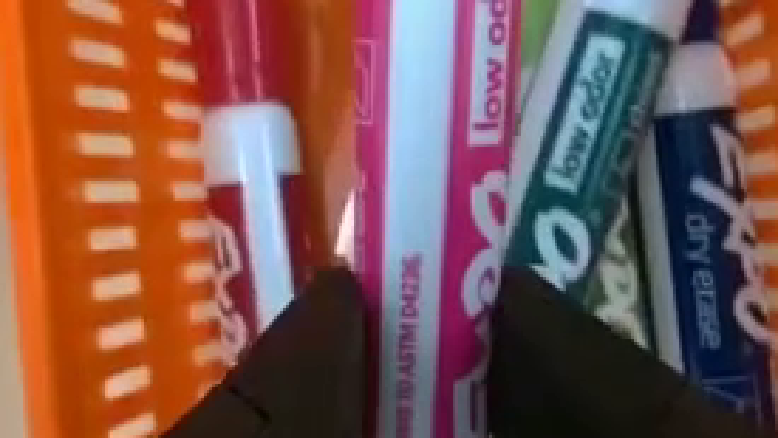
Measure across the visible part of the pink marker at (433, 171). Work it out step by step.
True size ≈ 1.4 cm
Opposite edges: (361, 168), (508, 175)
Apparent size = √((508 − 361)² + (175 − 168)²) = 147 px
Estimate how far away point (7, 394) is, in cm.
18.5
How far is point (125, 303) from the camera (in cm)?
13.8
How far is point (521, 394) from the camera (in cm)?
8.4
